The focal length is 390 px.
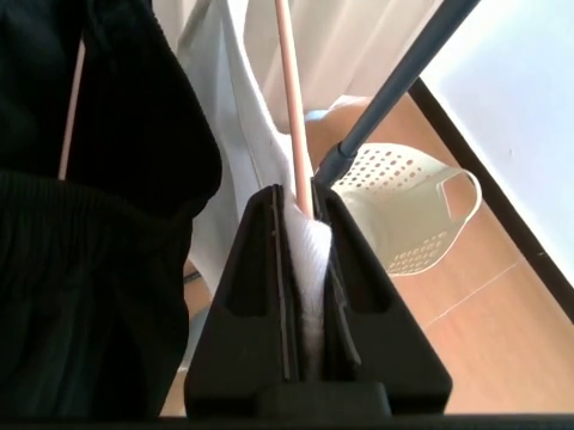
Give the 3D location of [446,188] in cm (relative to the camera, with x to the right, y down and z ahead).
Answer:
(45.6, -7.8, 113.9)

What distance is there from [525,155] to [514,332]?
57.6cm

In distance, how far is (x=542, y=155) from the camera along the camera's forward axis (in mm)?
1226

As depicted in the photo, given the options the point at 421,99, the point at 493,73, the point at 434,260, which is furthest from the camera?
the point at 421,99

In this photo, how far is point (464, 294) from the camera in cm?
132.6

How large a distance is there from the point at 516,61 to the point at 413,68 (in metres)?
1.124

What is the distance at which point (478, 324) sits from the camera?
50.93 inches

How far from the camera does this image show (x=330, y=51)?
1071 millimetres

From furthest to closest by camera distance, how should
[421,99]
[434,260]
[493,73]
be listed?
1. [421,99]
2. [493,73]
3. [434,260]

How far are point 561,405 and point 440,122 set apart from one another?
1.024 meters

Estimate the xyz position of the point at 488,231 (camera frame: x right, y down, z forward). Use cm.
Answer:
(72.3, 5.8, 143.4)

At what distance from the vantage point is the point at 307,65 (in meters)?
1.075

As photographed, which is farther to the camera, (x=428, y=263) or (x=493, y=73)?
(x=493, y=73)

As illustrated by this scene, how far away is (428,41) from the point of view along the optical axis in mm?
274

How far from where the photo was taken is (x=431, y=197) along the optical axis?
45.01 inches

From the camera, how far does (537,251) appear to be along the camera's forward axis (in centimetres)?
136.2

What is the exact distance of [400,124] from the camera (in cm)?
155.5

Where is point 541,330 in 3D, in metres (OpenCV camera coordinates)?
(0.839, 0.383, 1.323)

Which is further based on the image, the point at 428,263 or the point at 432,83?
the point at 432,83

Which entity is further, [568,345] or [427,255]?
[568,345]

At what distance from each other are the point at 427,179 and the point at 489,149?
39.9cm

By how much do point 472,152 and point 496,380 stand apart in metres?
0.772
